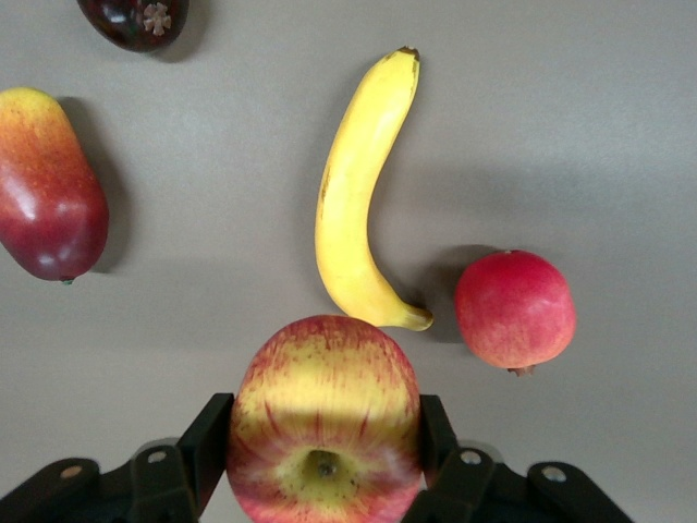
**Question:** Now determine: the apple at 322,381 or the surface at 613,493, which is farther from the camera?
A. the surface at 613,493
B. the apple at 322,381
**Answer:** A

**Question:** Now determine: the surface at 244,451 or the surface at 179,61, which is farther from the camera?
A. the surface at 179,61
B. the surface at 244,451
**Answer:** A

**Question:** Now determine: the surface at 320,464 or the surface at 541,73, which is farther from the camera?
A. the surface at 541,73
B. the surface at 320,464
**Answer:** A

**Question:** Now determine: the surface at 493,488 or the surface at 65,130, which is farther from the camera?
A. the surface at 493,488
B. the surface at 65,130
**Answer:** B

